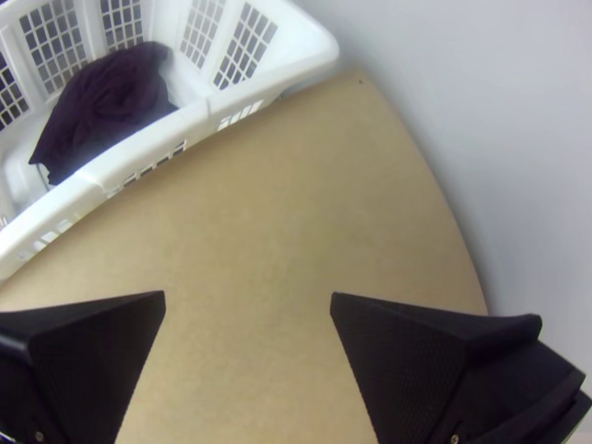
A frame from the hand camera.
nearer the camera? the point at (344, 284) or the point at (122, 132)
The point at (344, 284), I think.

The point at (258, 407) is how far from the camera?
Somewhere near 8.7 inches.

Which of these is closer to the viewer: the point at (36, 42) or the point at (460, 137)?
The point at (36, 42) is closer.

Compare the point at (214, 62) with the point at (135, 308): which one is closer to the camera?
the point at (135, 308)

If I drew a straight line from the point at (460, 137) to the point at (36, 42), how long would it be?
It's about 31.7 inches.

